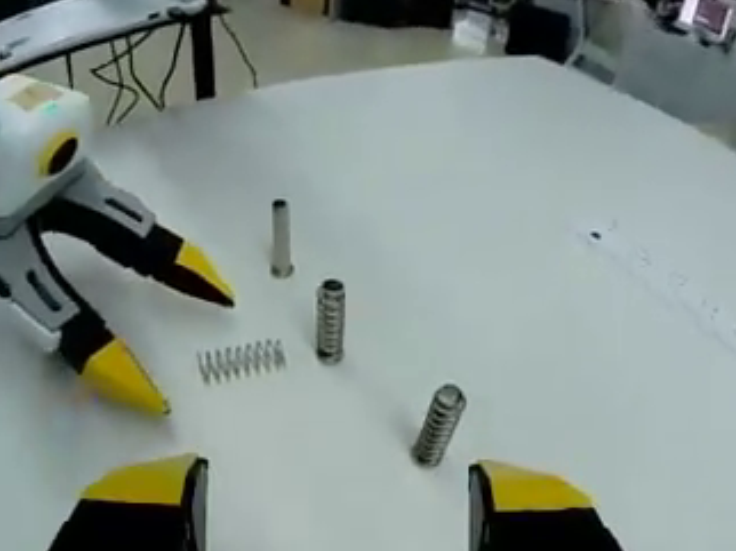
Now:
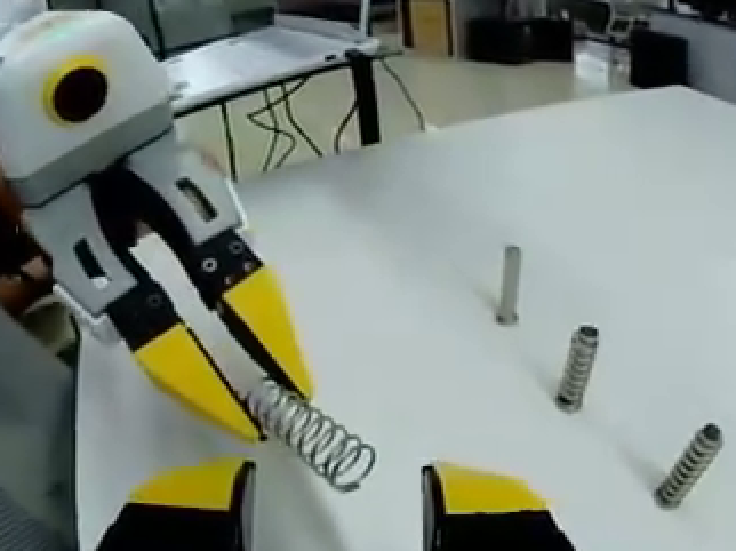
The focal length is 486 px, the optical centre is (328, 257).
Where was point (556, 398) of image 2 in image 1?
[317, 352]
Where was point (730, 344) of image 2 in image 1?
[525, 307]
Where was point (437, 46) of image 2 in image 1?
[313, 5]
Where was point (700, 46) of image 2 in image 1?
[582, 24]
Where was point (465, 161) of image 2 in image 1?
[285, 119]
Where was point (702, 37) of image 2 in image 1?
[585, 16]
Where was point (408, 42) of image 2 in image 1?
out of view
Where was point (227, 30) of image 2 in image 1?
out of view
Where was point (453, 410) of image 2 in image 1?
[216, 358]
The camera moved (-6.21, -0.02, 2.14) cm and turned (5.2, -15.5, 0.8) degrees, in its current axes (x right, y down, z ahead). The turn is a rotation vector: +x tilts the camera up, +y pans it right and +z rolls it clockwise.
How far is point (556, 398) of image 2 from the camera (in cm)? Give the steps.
In image 1: (317, 352)
Lens distortion: too large to triangulate
Estimated depth ≈ 25.9 cm
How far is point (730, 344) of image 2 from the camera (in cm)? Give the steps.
In image 1: (525, 307)
Lens distortion: too large to triangulate
Estimated depth ≈ 25.8 cm
